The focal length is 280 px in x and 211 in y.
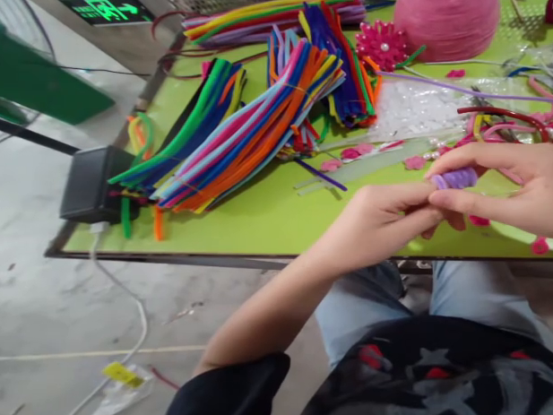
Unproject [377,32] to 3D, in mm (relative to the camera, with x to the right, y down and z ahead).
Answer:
(137, -335, 381)

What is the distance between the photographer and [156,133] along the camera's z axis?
1.793 feet

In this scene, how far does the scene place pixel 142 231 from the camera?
45.7 cm

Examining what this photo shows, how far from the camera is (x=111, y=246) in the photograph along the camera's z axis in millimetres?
471

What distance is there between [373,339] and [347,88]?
433mm

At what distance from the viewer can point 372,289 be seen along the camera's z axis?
56.9 cm

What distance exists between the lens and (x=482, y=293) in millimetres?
425

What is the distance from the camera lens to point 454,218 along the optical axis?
0.18 m

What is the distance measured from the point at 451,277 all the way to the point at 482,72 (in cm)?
48.0

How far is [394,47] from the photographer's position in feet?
1.26

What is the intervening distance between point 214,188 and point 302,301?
0.21 meters

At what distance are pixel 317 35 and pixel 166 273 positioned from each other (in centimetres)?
138.9

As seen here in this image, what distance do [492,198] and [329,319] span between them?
0.51 meters

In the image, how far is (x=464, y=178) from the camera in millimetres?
154

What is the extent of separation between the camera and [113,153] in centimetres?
48.6

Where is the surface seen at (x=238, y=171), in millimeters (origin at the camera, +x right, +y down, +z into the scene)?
(-37, -56, 376)

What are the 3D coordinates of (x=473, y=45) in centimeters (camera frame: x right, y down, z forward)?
(27.4, -31.9, 33.5)
